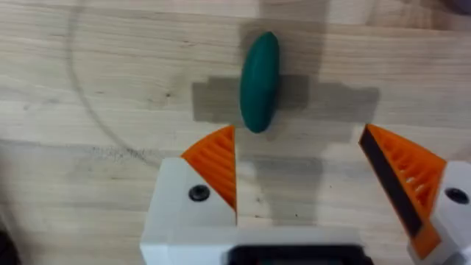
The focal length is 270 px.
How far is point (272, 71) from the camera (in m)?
0.229
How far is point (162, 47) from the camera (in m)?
0.250
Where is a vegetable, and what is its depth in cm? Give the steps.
Location: (259, 81)
Edges: (254, 132), (265, 32)
Span in pixels = √((265 − 254)² + (132 − 32)²) = 101 px
Physical span ≈ 8.9 cm
Distance from the camera = focal length × physical span / span in pixels = 270 × 8.9 / 101 = 23.8 cm
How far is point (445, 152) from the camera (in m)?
0.281
